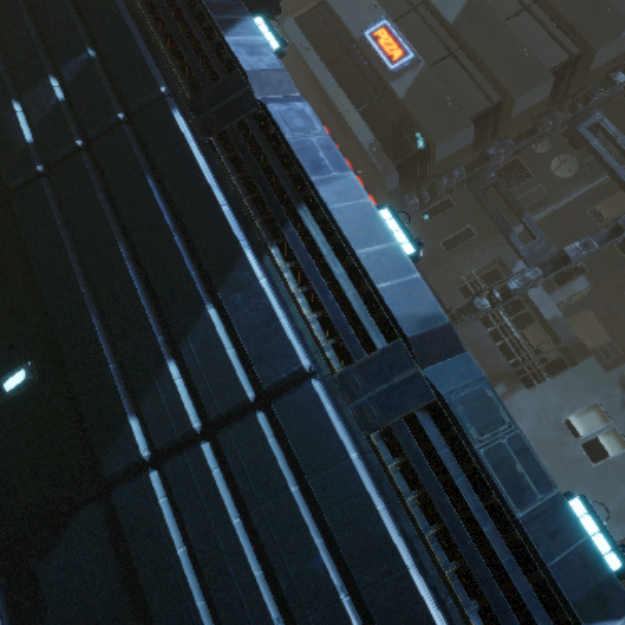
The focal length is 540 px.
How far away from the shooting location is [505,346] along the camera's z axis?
20.5 m

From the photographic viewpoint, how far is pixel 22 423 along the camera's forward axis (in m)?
8.83

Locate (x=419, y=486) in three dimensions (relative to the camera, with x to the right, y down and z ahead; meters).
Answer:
(1.49, 2.47, 7.69)

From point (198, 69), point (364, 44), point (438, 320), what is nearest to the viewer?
point (438, 320)

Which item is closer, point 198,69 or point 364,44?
point 198,69

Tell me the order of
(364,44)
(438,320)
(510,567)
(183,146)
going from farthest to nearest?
(364,44), (183,146), (438,320), (510,567)

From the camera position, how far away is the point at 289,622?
7151 mm

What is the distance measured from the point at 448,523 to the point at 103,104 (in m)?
9.33

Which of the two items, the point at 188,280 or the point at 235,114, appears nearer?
the point at 188,280

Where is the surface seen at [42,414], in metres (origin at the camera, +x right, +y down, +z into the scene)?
(-4.57, 1.72, 8.79)

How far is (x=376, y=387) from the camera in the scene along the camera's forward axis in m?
7.94

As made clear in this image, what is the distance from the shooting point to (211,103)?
9.97 meters

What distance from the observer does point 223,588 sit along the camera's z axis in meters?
7.24

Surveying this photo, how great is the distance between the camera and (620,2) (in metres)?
19.1

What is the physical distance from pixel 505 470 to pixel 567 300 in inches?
650

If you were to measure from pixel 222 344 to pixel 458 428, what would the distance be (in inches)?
144

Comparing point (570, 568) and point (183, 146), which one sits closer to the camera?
point (570, 568)

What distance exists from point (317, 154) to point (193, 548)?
6717 mm

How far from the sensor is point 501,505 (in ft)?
24.0

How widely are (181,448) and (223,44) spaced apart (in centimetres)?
770

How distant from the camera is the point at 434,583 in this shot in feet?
23.3

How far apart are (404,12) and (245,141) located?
14.6 metres

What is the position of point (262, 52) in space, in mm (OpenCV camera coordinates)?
(-1030, -5154, 10599)
